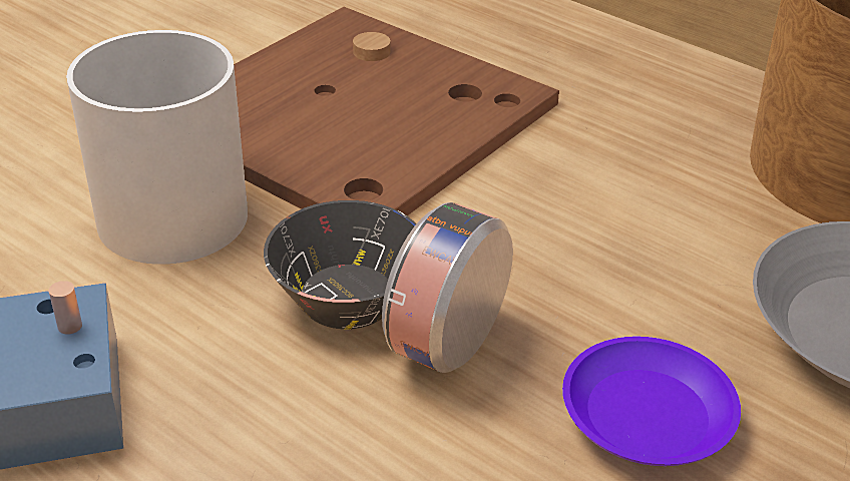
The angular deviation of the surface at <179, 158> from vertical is 0°.
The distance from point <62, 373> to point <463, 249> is 20 cm.
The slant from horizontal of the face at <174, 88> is 90°.
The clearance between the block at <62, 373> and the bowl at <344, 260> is 8 cm.
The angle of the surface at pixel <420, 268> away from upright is 48°.
